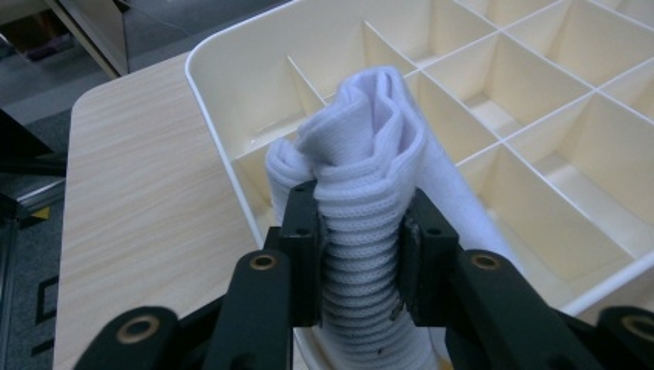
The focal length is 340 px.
Depth comparison between the spot at [586, 264] and the cream divided box at [539, 93]: which is farther?
Options: the spot at [586, 264] | the cream divided box at [539, 93]

the cream divided box at [539, 93]

Where along the depth axis is the folded white sock at [363, 208], counting from the camera? No need to be exact.

3 in

please estimate depth for the spot at [591, 108]
Options: 1 in | 3 in | 7 in

7 in

